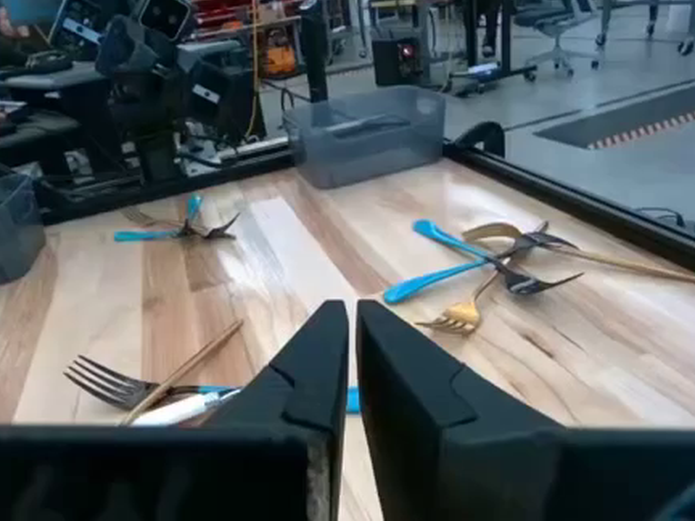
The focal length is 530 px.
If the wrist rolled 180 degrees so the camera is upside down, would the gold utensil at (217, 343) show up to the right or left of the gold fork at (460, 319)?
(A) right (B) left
A
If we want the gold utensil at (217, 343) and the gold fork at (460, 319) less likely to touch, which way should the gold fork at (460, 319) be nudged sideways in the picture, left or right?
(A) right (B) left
A
